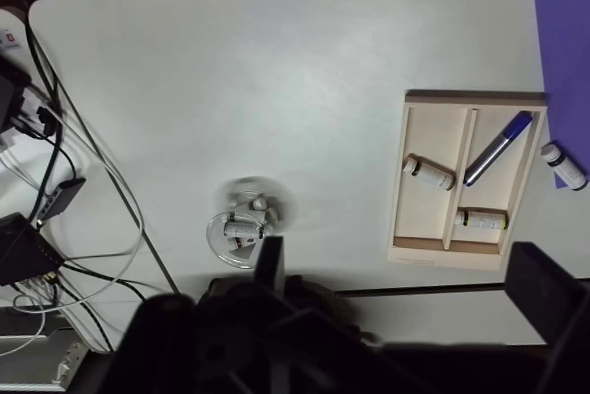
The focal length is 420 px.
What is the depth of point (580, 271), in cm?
70.2
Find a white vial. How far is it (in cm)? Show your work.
Position in the image: (561, 164)
Endpoints: (543, 147), (584, 188)
Size in pixels = √((584 − 543)² + (188 − 147)²) = 58 px
Actual size ≈ 8.4 cm
Depth = focal length × actual size ÷ size in pixels = 420 × 8.4 ÷ 58 = 60.8 cm
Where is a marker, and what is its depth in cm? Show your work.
Position in the image: (520, 121)
Endpoints: (464, 182), (529, 112)
Size in pixels = √((529 − 464)² + (182 − 112)²) = 96 px
Actual size ≈ 12.8 cm
Depth = focal length × actual size ÷ size in pixels = 420 × 12.8 ÷ 96 = 56.0 cm
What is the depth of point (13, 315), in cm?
106.5
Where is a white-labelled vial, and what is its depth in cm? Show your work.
Position in the image: (470, 218)
Endpoints: (455, 217), (506, 221)
Size in pixels = √((506 − 455)² + (221 − 217)²) = 51 px
Actual size ≈ 7.6 cm
Depth = focal length × actual size ÷ size in pixels = 420 × 7.6 ÷ 51 = 62.6 cm
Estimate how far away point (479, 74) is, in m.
0.551
